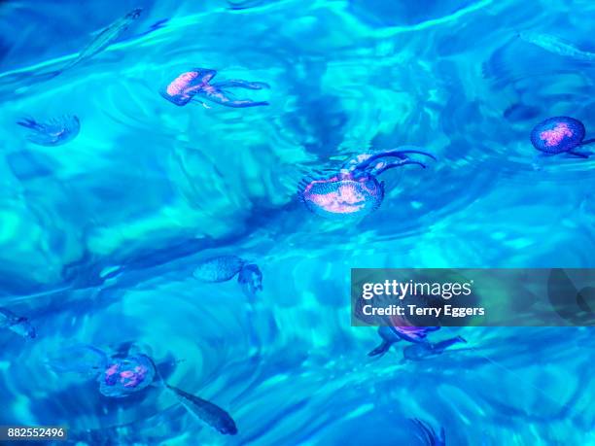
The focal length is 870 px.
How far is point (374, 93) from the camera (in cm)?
64.4
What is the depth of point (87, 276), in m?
0.658
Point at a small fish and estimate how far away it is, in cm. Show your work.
Location: (105, 38)
Opposite edges: (57, 73), (141, 9)
Apparent size = √((141 - 57)² + (73 - 9)²) = 106 px
Real size ≈ 8.0 cm
Distance from the camera = focal length · real size / apparent size = 870 · 8.0 / 106 = 65.7 cm
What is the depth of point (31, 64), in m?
0.667
